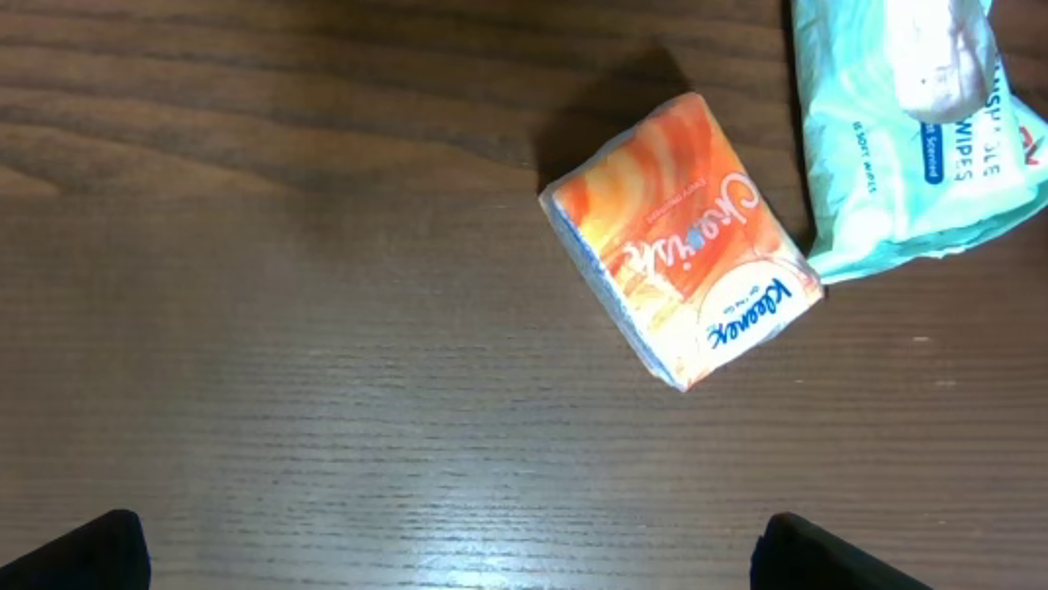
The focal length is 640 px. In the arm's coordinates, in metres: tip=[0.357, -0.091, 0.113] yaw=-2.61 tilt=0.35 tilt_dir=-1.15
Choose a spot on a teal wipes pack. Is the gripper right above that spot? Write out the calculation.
Teal wipes pack: at (925, 187)
Spot straight below the gripper: (433, 384)
Error right in the picture ≈ 0.139 m
Error up in the picture ≈ 0.065 m
Picture right, in the arm's axes = (cos(yaw), sin(yaw)) = (cos(-2.61), sin(-2.61)) = (-0.862, -0.507)
Picture up, in the arm's axes = (-sin(yaw), cos(yaw)) = (0.507, -0.862)
Move = error right × picture right + error up × picture up = 0.139 × (-0.862, -0.507) + 0.065 × (0.507, -0.862) = (-0.087, -0.127) m
Target = tip + move = (0.357, -0.091) + (-0.087, -0.127) = (0.270, -0.218) m
Length of the move = √((-0.087)² + (-0.127)²) = 0.154 m
Lined up (within 0.02 m)? 0.154 ≥ 0.02, so no
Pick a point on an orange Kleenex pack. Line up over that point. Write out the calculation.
Orange Kleenex pack: at (700, 275)
Spot straight below the gripper: (433, 384)
Error right in the picture ≈ 0.075 m
Error up in the picture ≈ 0.039 m
Picture right, in the arm's axes = (cos(yaw), sin(yaw)) = (cos(-2.61), sin(-2.61)) = (-0.862, -0.507)
Picture up, in the arm's axes = (-sin(yaw), cos(yaw)) = (0.507, -0.862)
Move = error right × picture right + error up × picture up = 0.075 × (-0.862, -0.507) + 0.039 × (0.507, -0.862) = (-0.045, -0.072) m
Target = tip + move = (0.357, -0.091) + (-0.045, -0.072) = (0.312, -0.163) m
Length of the move = √((-0.045)² + (-0.072)²) = 0.085 m
Lined up before the move (within 0.02 m)? 0.085 ≥ 0.02, so no
